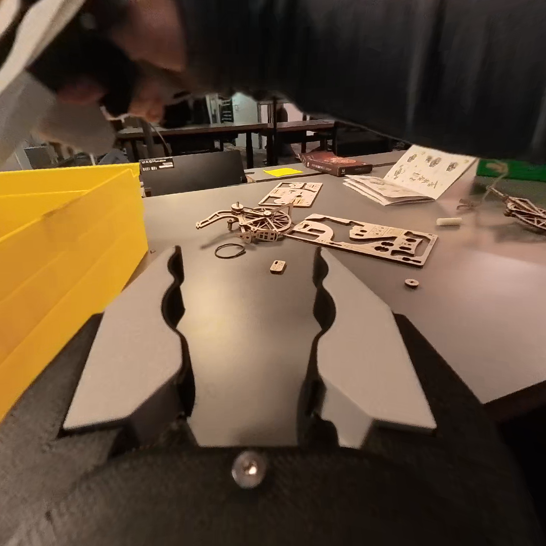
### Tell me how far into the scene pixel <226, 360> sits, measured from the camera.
0.192 m.

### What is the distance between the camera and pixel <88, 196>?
0.197 m.

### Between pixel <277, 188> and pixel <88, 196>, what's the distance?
0.429 m.

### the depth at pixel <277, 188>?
0.585 m.

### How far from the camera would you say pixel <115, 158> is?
2.135 m.

